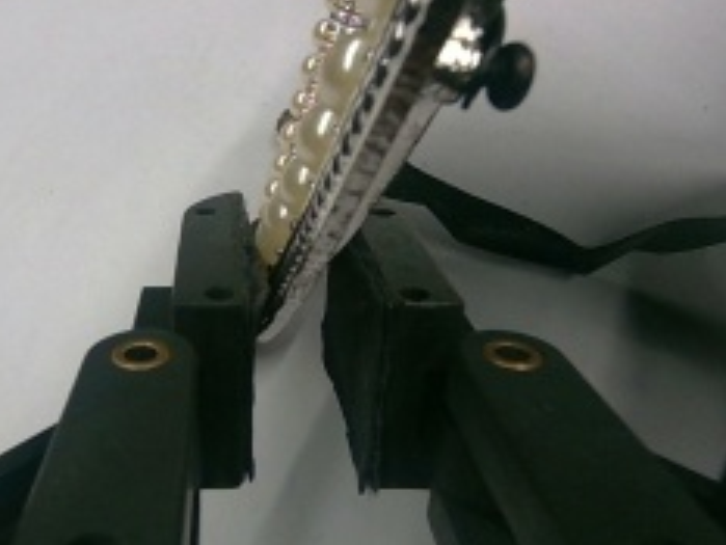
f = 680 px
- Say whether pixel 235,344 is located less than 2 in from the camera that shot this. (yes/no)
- No.
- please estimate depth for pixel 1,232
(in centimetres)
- About 15.8 cm.
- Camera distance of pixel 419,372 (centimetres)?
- About 8.5 cm.
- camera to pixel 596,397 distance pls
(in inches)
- About 3.0 in.
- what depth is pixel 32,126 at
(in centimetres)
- About 18.3 cm.
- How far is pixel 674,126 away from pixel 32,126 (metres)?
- About 0.169 m.
